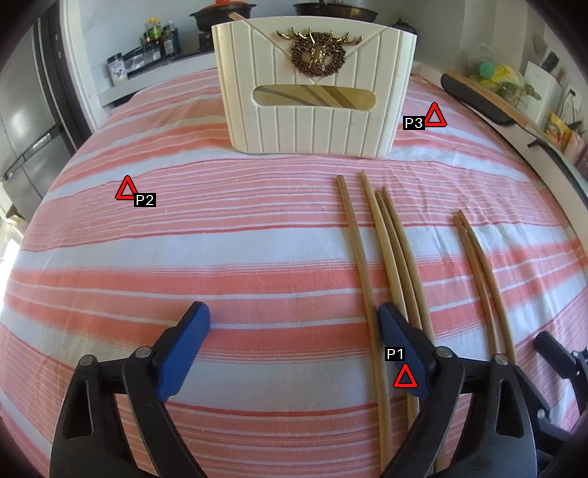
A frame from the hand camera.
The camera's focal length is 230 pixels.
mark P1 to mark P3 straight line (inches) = 15.5
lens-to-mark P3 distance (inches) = 11.0
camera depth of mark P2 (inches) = 6.9
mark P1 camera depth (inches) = 2.8
